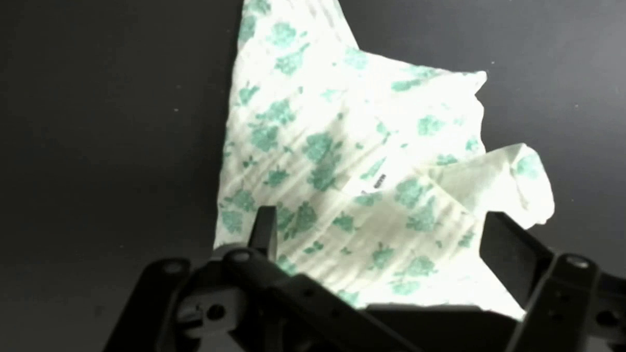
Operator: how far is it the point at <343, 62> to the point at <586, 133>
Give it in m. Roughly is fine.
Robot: 0.15 metres.
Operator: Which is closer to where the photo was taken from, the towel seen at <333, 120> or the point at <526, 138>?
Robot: The towel seen at <333, 120>.
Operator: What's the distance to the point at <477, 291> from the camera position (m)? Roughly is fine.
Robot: 0.19 metres.
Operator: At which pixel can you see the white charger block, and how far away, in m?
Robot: I can't see the white charger block here.
